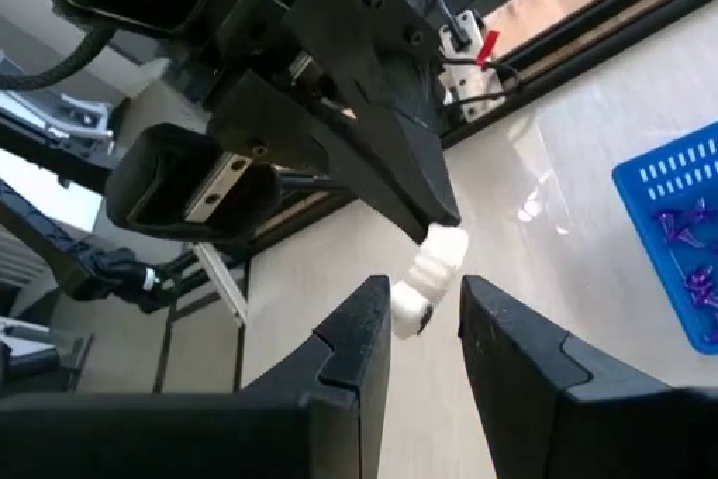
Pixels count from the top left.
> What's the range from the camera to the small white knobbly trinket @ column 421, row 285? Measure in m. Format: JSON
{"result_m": 0.11}
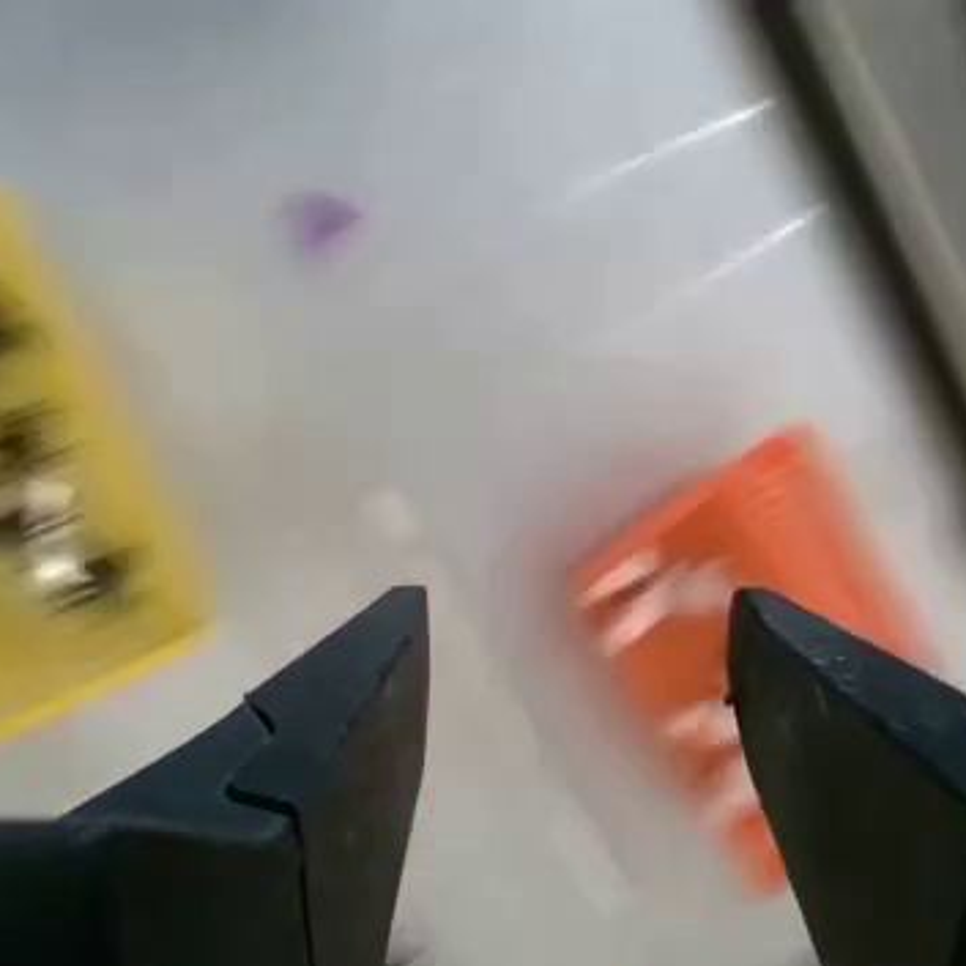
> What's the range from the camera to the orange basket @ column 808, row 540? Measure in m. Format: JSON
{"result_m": 0.38}
